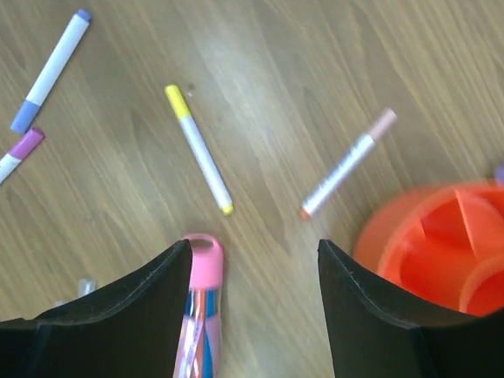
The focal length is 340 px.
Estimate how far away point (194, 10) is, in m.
0.30
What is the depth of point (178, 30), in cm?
30.5
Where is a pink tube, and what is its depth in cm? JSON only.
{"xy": [198, 322], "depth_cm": 28.0}
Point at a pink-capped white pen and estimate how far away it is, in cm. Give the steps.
Location: (348, 164)
Endpoints: (303, 217), (393, 110)
Apparent size = sqrt((393 - 303)^2 + (217 - 110)^2) = 140 px
Physical size ≈ 12.3 cm
Distance = focal length * physical size / apparent size = 340 * 12.3 / 140 = 29.9 cm
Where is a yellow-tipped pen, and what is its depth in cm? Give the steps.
Location: (198, 148)
Endpoints: (169, 86), (230, 213)
Apparent size = sqrt((230 - 169)^2 + (213 - 86)^2) = 141 px
Physical size ≈ 12.4 cm
Distance = focal length * physical size / apparent size = 340 * 12.4 / 141 = 29.9 cm
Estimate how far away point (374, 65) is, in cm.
30.6
